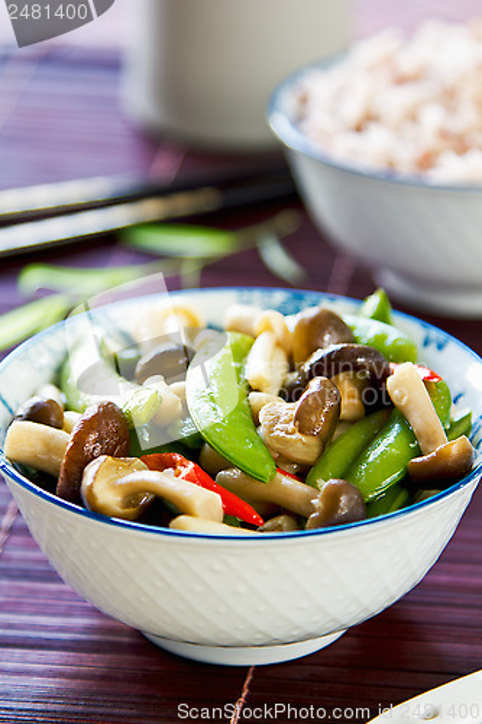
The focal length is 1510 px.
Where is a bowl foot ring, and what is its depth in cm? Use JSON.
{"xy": [243, 650], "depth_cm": 37.6}
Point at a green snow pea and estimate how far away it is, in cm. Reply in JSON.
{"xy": [227, 406], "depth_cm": 38.4}
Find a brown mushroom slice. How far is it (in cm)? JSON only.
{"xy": [144, 487], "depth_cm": 35.3}
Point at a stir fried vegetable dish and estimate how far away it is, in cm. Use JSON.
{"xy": [243, 420], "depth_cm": 38.2}
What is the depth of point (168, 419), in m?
0.386
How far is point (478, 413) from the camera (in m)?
0.399
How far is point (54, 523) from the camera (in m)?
0.357
